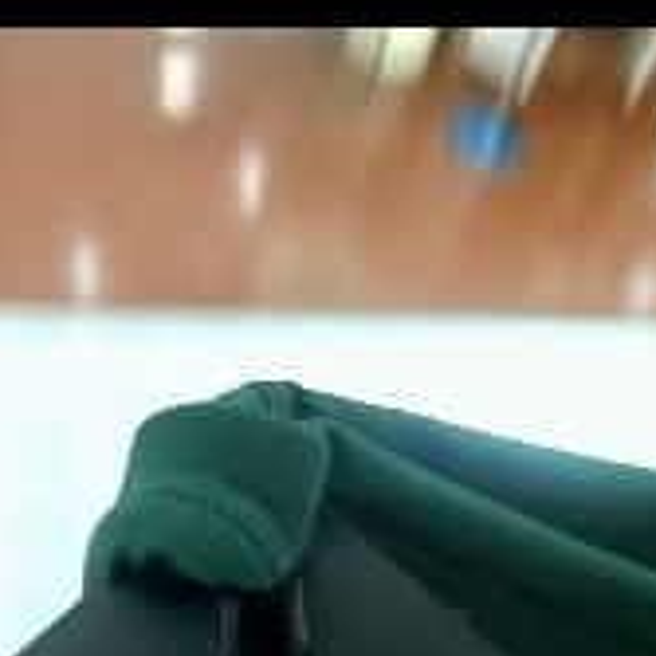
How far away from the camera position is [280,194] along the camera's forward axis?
0.850 meters

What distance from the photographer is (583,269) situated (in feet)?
3.159

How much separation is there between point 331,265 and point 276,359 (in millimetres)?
100

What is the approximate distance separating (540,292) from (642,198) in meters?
0.166

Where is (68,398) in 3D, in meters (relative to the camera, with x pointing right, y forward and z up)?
(-0.211, 0.757, -0.057)

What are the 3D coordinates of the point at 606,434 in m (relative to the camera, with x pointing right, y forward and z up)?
(0.251, 0.863, -0.096)

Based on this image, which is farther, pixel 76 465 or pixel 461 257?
pixel 461 257

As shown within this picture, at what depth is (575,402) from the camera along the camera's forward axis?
2.886ft

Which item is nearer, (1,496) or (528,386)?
(1,496)

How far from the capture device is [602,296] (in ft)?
3.139

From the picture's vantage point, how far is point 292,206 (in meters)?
0.853

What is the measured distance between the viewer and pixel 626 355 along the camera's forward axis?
93.6 centimetres

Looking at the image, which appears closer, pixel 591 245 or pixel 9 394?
pixel 9 394

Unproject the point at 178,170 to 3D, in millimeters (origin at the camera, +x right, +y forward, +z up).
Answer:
(-131, 828, 138)

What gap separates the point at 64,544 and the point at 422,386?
0.342m

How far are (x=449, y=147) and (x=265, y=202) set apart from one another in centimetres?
20.8

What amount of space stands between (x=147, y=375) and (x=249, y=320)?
11.3cm

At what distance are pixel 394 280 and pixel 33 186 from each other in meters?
0.329

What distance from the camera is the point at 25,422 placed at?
28.99 inches

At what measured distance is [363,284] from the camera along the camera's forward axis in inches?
33.81

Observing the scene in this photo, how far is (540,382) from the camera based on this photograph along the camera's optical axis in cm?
88.4
